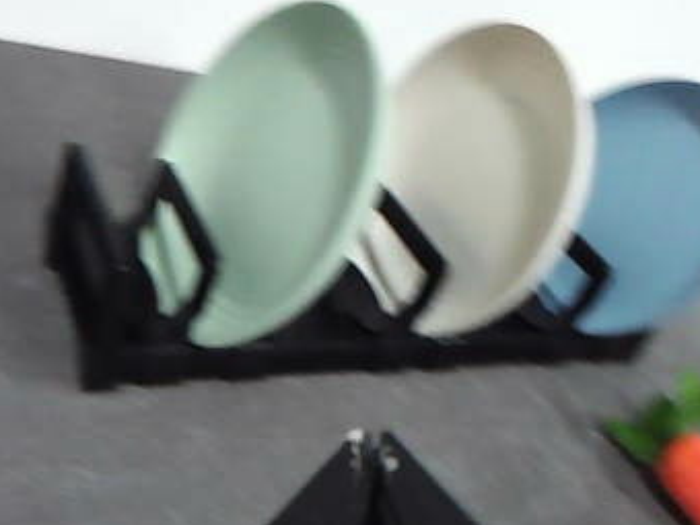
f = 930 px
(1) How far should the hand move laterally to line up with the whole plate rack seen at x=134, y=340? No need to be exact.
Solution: 5in left.
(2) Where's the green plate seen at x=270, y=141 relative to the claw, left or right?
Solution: Left.
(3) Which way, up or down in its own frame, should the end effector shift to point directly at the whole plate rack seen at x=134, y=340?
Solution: Down.
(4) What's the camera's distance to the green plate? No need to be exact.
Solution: 22in.
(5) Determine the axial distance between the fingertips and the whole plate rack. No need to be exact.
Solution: 13in.
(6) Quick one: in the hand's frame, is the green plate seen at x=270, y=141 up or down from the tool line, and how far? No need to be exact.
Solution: 2in down.
